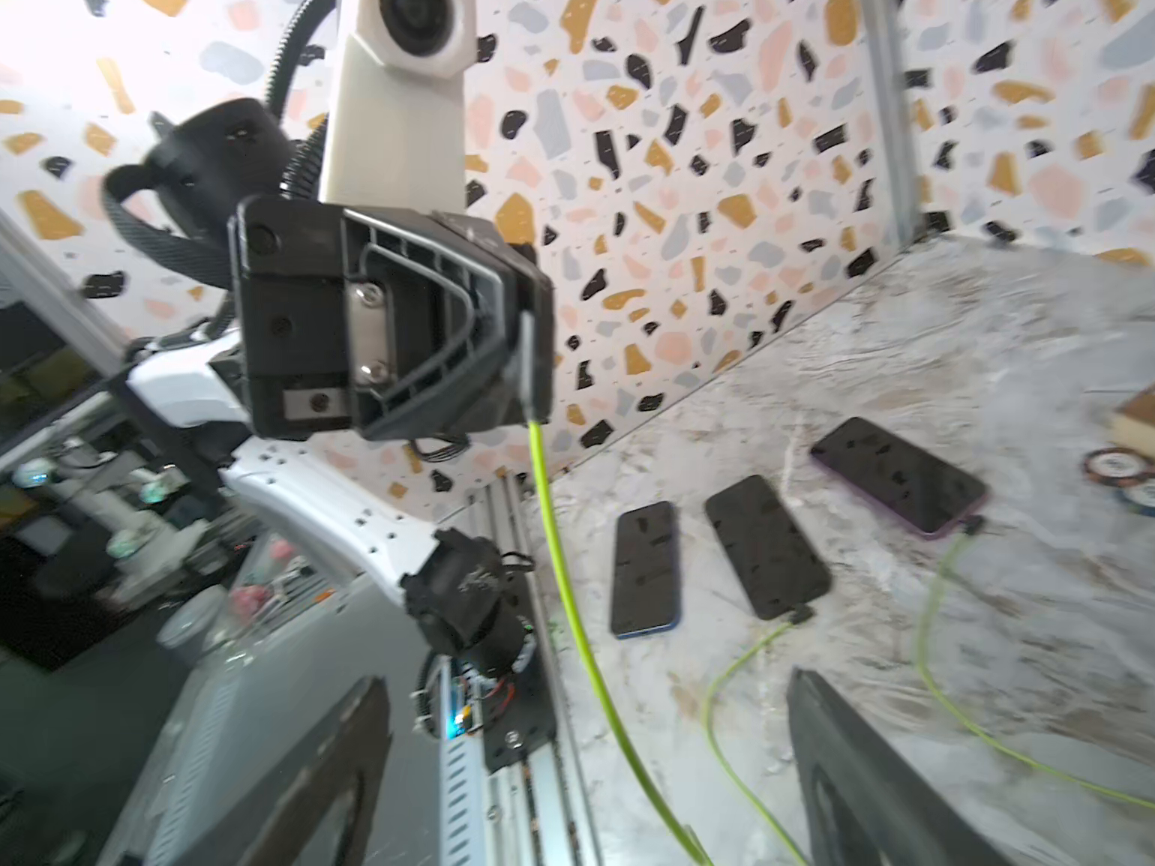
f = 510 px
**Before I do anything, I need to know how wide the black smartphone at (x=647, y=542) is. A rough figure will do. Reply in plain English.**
The black smartphone at (x=647, y=542) measures 68 millimeters across.

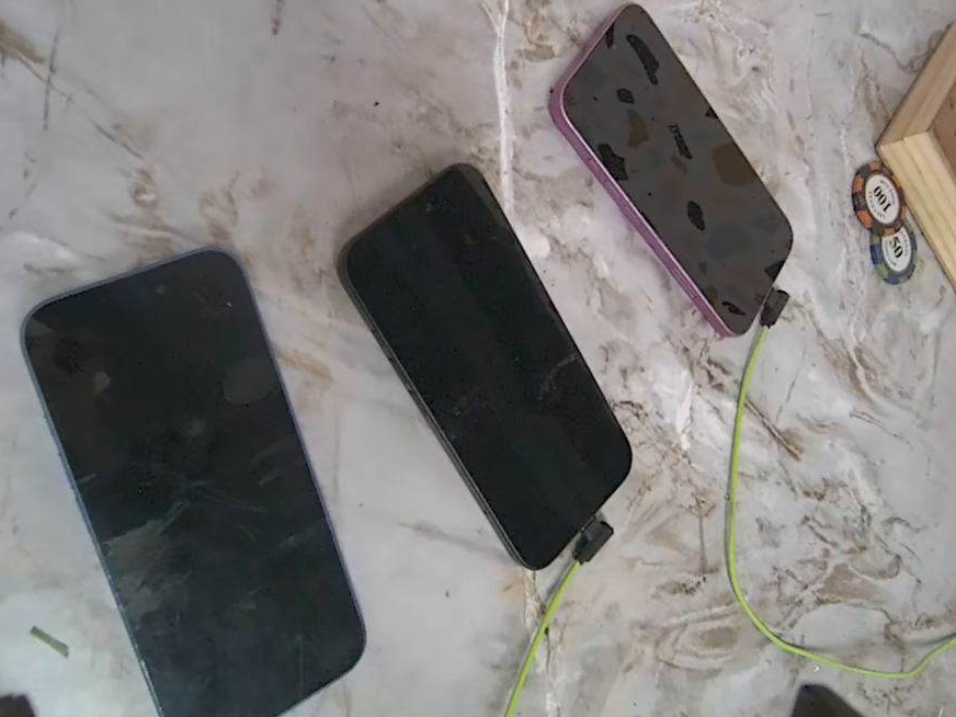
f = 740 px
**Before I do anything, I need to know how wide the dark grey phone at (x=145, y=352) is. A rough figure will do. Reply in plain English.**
The dark grey phone at (x=145, y=352) measures 69 millimeters across.

